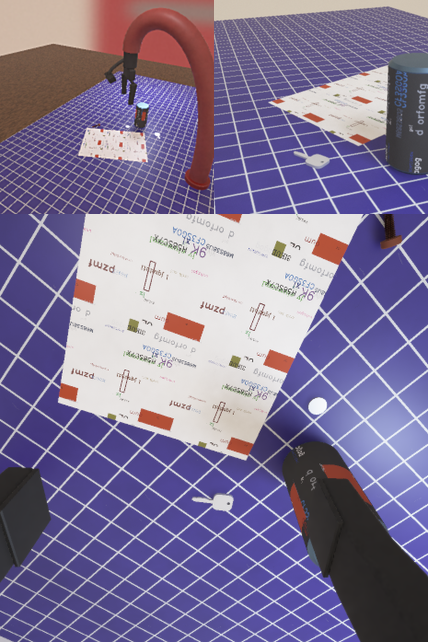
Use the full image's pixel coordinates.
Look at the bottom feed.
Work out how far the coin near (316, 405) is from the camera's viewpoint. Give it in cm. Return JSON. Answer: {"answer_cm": 33.7}
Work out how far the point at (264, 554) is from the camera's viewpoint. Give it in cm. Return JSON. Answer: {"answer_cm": 43.8}
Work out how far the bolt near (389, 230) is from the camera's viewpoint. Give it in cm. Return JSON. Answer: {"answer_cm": 26.1}
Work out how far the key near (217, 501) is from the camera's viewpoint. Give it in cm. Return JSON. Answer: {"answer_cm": 39.3}
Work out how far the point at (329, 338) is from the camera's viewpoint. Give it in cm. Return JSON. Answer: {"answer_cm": 30.8}
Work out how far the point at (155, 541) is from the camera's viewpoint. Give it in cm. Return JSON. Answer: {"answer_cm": 42.7}
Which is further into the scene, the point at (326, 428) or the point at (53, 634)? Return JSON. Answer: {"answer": "point at (53, 634)"}
